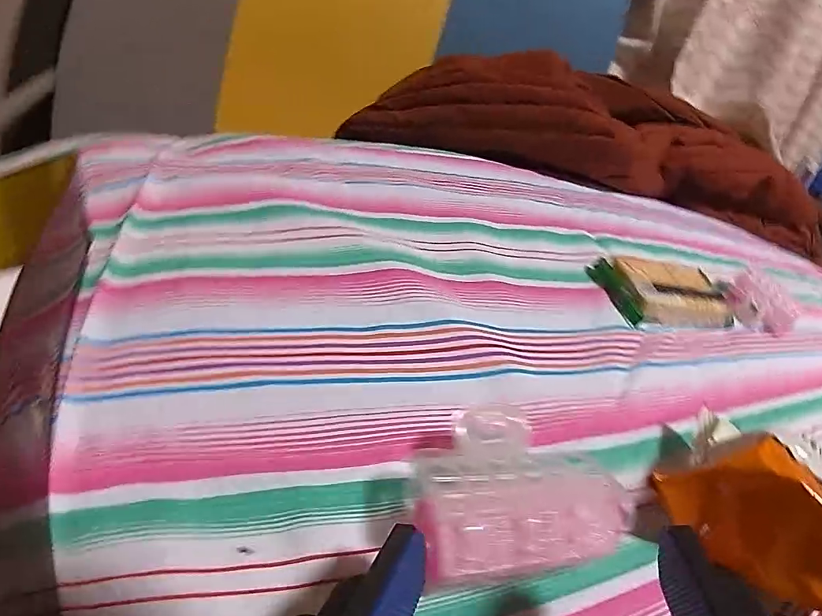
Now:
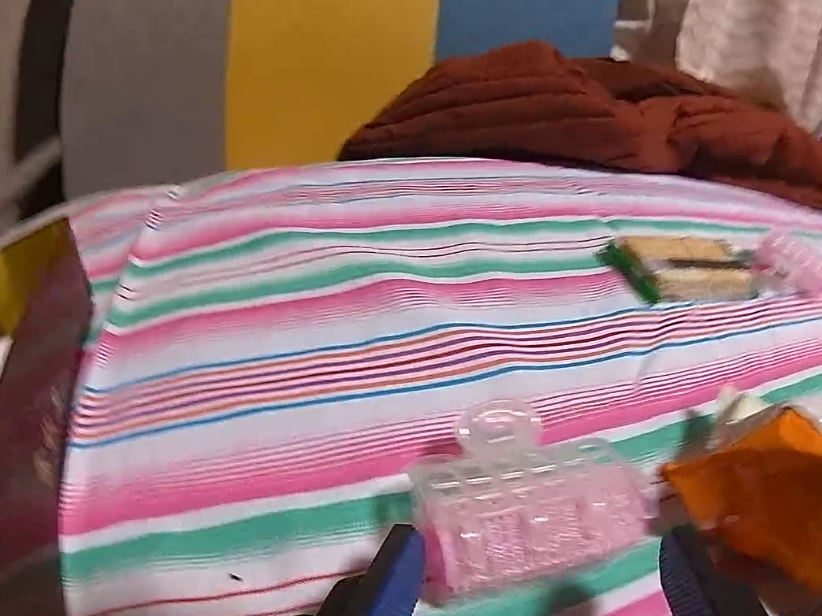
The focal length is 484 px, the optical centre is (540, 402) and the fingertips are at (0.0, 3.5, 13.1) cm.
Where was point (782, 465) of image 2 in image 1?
[759, 485]
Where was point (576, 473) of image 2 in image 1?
[563, 479]
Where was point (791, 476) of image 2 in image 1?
[766, 496]
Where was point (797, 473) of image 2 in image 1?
[772, 493]
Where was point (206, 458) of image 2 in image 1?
[209, 426]
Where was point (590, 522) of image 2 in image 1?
[574, 527]
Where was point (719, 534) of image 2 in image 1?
[700, 542]
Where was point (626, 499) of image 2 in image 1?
[606, 506]
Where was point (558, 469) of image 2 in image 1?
[547, 474]
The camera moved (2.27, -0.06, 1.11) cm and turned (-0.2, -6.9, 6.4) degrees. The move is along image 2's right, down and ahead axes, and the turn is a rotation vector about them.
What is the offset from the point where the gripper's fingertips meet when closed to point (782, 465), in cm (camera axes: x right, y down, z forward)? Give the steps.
Match in image 1: (759, 485)
Lens distortion: large, but it has little effect on this depth
With the camera's turn undone = (759, 485) rotated by (0.2, 6.9, -6.4) degrees = (842, 459)
Parallax in x = 842 - 782 = 60 px
Pixels from centre = 842 - 540 = 302 px
Depth = (focal length × move right - pixels from centre × move ahead) / parallax = (484 × 2.27 - 302 × 1.11) / 60 = (1098.68 - 335.22) / 60 = 763.46 / 60 = 12.7 cm
Right of the camera ≈ 7.0 cm
Down from the camera ≈ 1.9 cm
From the fingertips = (right, down, depth) - fingertips = (7.0, 1.9, 12.7) - (0.0, 3.5, 13.1) = (7.0, -1.6, -0.4) cm
Between the fingers? no
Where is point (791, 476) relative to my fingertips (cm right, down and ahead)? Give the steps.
Match in image 1: (766, 496)
Lens distortion: large, but it has little effect on this depth
With the camera's turn undone = (766, 496) rotated by (0.2, 6.9, -6.4) degrees = (851, 470)
Parallax in x = 851 - 791 = 60 px
Pixels from centre = 851 - 540 = 311 px
Depth = (focal length × move right - pixels from centre × move ahead) / parallax = (484 × 2.27 - 311 × 1.11) / 60 = (1098.68 - 345.21) / 60 = 753.47 / 60 = 12.6 cm
Right of the camera ≈ 7.3 cm
Down from the camera ≈ 2.2 cm
From the fingertips = (right, down, depth) - fingertips = (7.3, 2.2, 12.6) - (0.0, 3.5, 13.1) = (7.3, -1.3, -0.5) cm
Between the fingers? no
